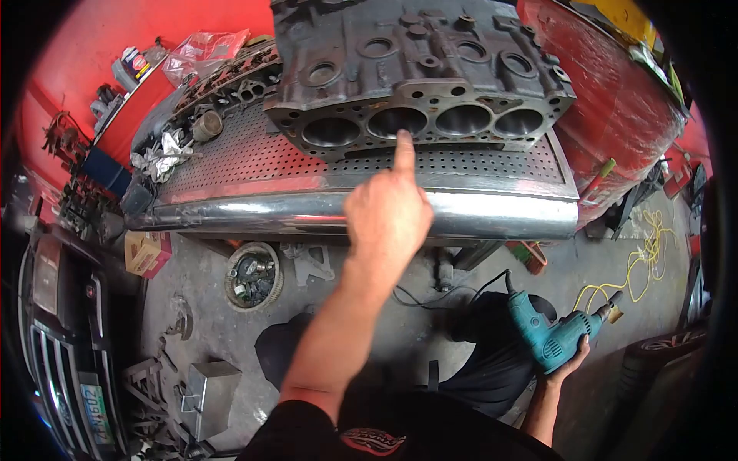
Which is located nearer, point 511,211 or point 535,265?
point 511,211

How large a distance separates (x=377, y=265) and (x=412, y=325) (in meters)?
0.684

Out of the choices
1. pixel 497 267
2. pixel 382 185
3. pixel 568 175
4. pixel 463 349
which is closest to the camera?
pixel 382 185

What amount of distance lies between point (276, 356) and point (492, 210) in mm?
439

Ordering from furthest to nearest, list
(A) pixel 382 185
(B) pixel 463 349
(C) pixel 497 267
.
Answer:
(C) pixel 497 267, (B) pixel 463 349, (A) pixel 382 185

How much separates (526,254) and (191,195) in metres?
1.078

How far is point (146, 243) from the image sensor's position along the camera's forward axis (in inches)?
38.82

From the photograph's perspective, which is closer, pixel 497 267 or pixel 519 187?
pixel 519 187

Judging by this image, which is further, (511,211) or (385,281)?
(511,211)

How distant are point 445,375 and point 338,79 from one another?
0.944 m

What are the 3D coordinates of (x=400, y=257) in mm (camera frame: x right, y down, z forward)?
(38, 18, 227)

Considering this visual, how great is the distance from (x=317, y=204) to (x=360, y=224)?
133 millimetres

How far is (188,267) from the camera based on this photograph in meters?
1.113

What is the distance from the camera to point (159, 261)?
1116 mm

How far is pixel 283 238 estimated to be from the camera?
0.760 metres

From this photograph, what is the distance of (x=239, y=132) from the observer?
0.468 m

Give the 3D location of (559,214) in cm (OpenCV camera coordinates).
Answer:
(30.6, -3.7, 26.7)

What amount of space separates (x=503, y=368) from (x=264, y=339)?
50.7cm

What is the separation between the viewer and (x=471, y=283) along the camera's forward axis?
0.843 metres

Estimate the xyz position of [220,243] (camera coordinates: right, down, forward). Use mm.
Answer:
(-607, 22, 895)

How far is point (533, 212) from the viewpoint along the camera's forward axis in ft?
0.914

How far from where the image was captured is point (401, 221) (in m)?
0.221

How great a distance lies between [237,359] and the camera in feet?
2.857
